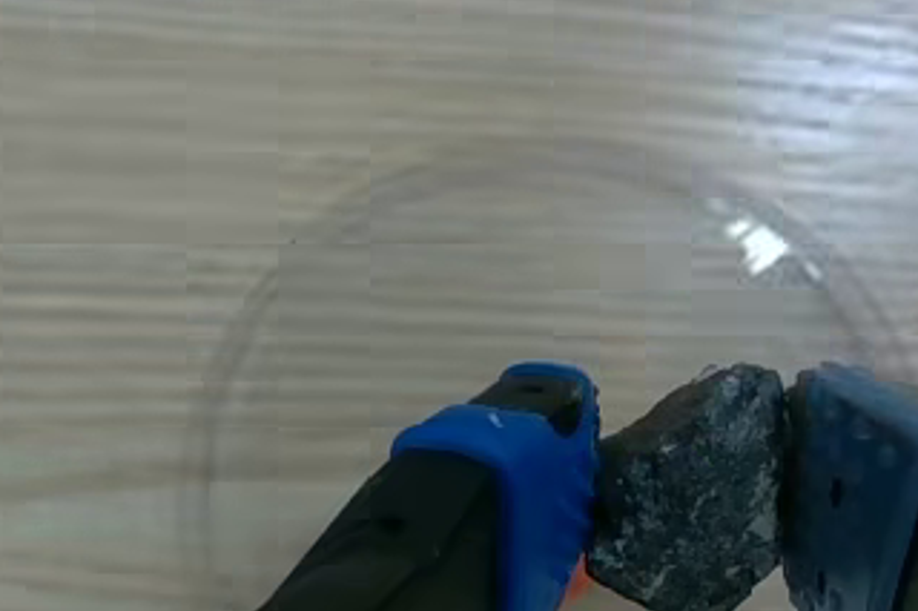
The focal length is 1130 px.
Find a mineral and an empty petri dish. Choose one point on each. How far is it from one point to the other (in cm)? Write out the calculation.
Mineral: pixel (689, 506), depth ≈ 13.9 cm
Empty petri dish: pixel (328, 308), depth ≈ 15.2 cm
Gap across the image ≈ 5.3 cm
Depth gap = 15.2 - 13.9 = 1.3 cm
Straight-line distance = √(gap across the image² + depth gap²) = √(5.3² + 1.3²) = 5.5 cm
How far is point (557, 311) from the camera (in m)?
0.154
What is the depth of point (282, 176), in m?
0.152
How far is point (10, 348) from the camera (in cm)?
14.9
